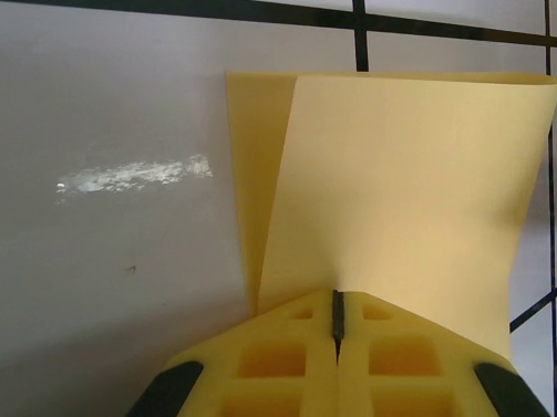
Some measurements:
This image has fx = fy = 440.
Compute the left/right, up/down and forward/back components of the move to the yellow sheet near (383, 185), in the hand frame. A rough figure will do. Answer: 1 centimeter right, 2 centimeters up, 2 centimeters forward
